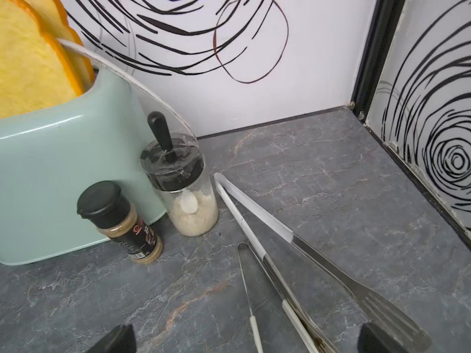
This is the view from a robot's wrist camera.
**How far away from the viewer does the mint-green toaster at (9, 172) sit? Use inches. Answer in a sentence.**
From where the picture was taken, the mint-green toaster at (9, 172) is about 8.1 inches away.

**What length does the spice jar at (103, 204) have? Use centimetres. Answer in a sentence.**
Physically, the spice jar at (103, 204) is about 10.6 centimetres in length.

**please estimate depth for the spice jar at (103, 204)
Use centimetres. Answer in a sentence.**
The spice jar at (103, 204) appears at a camera distance of 20.9 centimetres.

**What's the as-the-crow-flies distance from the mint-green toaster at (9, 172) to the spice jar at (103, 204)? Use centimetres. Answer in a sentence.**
The distance separating the mint-green toaster at (9, 172) and the spice jar at (103, 204) is roughly 8.6 centimetres.

